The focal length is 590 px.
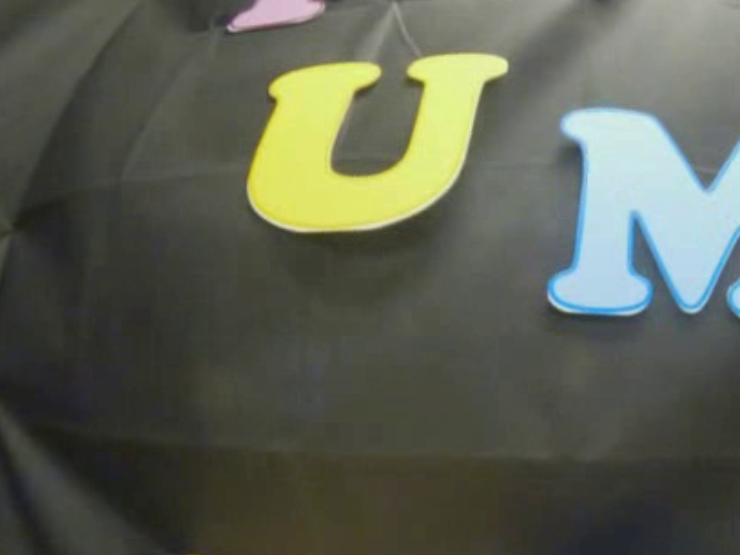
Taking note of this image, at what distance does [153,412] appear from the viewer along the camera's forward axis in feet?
2.605

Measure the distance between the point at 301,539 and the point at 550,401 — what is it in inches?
14.85

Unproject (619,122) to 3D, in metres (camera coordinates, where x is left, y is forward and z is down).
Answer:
(-0.313, 0.728, -0.257)

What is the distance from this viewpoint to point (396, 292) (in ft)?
2.395

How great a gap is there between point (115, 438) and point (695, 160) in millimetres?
934

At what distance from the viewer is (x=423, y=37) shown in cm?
89.7

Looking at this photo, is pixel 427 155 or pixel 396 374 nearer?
pixel 396 374

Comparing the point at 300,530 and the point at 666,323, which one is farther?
the point at 300,530

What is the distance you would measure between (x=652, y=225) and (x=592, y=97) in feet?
0.825

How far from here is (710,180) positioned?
2.176ft

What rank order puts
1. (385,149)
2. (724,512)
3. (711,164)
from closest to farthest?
(724,512)
(711,164)
(385,149)

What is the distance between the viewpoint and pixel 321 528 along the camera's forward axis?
2.201ft

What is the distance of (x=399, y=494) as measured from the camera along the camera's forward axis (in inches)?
25.56

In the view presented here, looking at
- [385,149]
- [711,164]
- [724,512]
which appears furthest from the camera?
[385,149]

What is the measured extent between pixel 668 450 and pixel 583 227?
12.99 inches

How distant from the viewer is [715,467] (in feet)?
1.774

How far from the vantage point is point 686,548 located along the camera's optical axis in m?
0.522

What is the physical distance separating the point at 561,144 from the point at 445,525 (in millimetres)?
575

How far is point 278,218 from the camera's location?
808 millimetres

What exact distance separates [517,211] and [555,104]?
0.674 ft

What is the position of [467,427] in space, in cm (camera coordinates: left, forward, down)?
(-11.1, 64.7, 19.7)

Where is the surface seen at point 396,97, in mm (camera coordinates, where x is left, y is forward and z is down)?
(-15, 850, -308)
